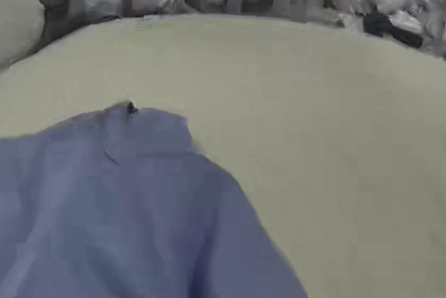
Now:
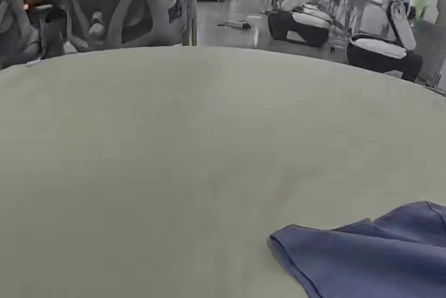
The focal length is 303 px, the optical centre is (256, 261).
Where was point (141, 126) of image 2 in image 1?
[340, 90]
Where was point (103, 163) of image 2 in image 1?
[319, 118]
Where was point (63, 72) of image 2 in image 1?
[197, 27]
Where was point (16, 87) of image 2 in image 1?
[141, 34]
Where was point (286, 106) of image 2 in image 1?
out of view
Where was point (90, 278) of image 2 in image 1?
[378, 259]
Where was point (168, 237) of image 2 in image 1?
out of view
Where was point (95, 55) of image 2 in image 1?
[228, 19]
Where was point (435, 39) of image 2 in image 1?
out of view
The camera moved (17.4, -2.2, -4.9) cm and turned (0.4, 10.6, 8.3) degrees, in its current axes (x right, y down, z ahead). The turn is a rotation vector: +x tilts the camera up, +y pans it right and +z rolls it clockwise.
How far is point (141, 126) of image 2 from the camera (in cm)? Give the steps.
Same point in image 1: (340, 90)
Lens distortion: too large to triangulate
Depth ≈ 38.4 cm
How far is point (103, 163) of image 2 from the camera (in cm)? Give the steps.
Same point in image 1: (319, 118)
Lens distortion: too large to triangulate
Depth ≈ 32.2 cm
